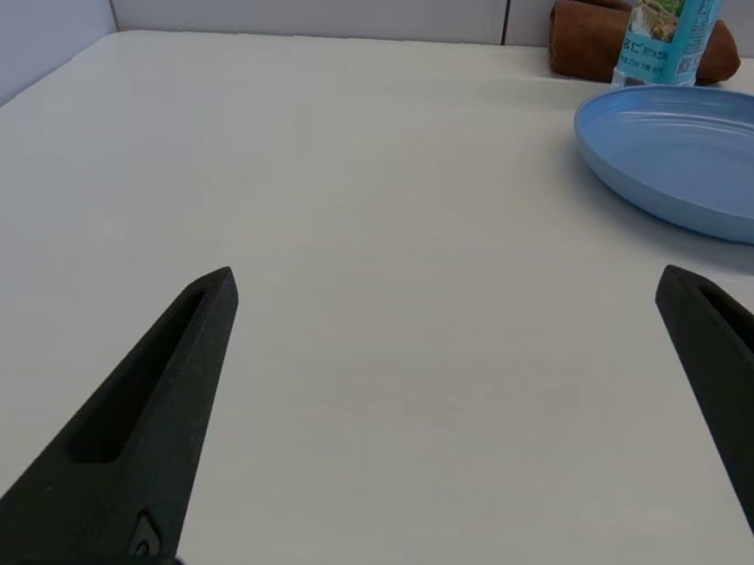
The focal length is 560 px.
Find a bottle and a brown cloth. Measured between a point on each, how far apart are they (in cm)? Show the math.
Bottle: pixel (671, 23), depth ≈ 42.9 cm
Brown cloth: pixel (590, 15), depth ≈ 51.2 cm
Gap across the image ≈ 6.2 cm
Depth gap = 51.2 - 42.9 = 8.3 cm
Straight-line distance = sqrt(gap across the image^2 + depth gap^2) = sqrt(6.2^2 + 8.3^2) = 10.4 cm
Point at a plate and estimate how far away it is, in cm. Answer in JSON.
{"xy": [733, 162], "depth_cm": 39.3}
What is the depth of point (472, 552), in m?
0.179
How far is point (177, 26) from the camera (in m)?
0.582
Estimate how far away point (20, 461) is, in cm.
19.7
